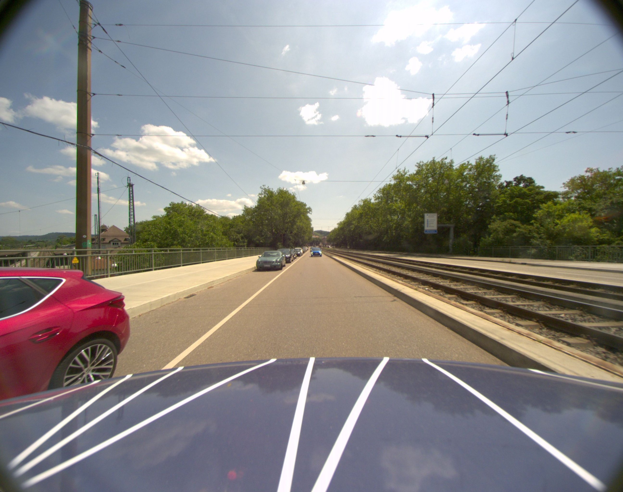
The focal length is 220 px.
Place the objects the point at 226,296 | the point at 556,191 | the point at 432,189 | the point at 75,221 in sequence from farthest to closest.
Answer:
the point at 432,189 > the point at 556,191 > the point at 75,221 > the point at 226,296

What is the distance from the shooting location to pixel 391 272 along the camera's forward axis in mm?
12047

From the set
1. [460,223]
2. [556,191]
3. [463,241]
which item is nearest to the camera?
[556,191]

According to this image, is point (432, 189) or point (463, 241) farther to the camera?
point (432, 189)

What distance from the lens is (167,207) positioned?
212 feet

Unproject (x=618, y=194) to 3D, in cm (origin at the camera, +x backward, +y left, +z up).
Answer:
(-1968, -2747, 482)

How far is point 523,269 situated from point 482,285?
33.5 feet

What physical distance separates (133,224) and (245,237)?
65.8ft

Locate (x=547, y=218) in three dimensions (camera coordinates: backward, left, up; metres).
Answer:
(-23.32, -25.03, 3.23)

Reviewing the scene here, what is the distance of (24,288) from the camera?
2.13m

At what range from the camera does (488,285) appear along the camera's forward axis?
7.25m

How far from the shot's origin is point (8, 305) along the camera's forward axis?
6.02ft

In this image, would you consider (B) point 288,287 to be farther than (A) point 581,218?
No

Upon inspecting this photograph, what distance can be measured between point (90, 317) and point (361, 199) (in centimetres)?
6214

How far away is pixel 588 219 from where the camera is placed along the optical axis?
60.8ft

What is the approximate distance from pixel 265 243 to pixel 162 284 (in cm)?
3797

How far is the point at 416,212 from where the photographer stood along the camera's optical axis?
39.5 meters

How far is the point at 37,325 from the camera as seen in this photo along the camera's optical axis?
1.97 meters

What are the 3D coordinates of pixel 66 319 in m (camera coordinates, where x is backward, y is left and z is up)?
(-2.19, 2.47, -0.71)

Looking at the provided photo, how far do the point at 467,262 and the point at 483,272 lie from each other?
10676 mm

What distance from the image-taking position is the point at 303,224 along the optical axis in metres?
56.0

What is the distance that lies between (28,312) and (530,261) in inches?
1031

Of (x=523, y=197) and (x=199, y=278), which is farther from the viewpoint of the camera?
(x=523, y=197)
